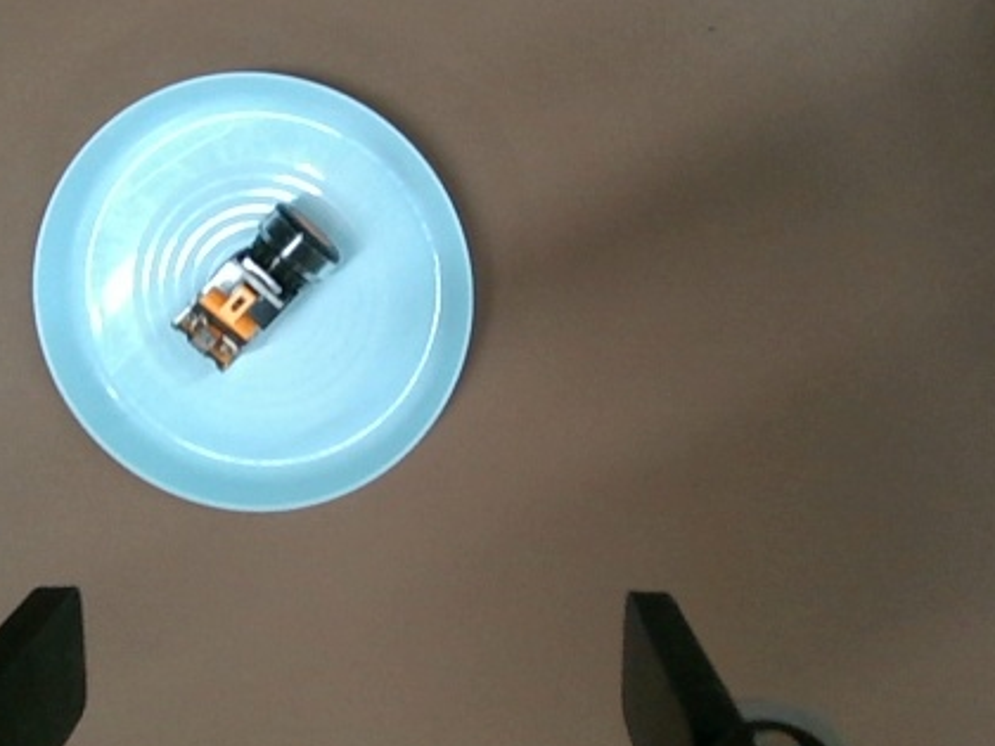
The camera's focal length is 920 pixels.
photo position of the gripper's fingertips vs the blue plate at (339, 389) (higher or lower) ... lower
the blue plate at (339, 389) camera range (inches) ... 16
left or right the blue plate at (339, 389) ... left
